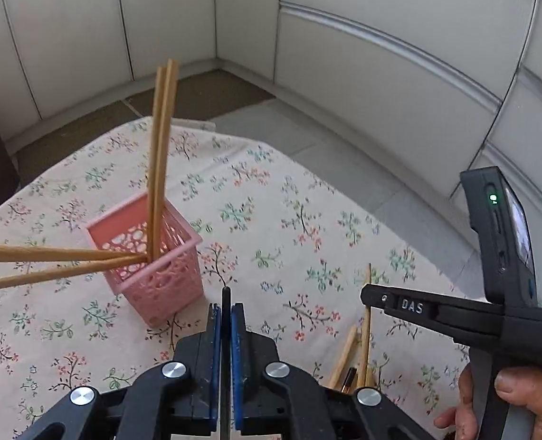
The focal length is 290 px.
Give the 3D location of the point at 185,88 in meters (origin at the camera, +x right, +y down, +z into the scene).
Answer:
(-0.343, -0.561, 1.113)

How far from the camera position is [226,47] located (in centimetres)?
110.5

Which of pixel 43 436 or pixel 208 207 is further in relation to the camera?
pixel 208 207

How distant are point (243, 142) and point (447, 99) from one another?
0.523 meters

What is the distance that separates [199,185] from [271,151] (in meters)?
0.132

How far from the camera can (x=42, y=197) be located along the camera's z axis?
1.102 feet

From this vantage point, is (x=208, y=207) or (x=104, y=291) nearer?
(x=104, y=291)

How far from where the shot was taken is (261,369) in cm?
7.8

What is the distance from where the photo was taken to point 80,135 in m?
0.874

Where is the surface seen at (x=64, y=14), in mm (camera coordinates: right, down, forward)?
(-642, -720, 612)

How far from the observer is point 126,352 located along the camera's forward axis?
23.7 cm

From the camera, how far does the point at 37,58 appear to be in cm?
64.3

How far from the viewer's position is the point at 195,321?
0.271 meters

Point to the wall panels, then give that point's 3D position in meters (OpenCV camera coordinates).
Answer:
[372,21], at (0.287, -0.522, 0.608)

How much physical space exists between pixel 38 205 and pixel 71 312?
191 millimetres

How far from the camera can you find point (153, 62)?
39.69 inches

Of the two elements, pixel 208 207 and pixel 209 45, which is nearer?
pixel 208 207

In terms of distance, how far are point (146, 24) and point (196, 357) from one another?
1.198 metres
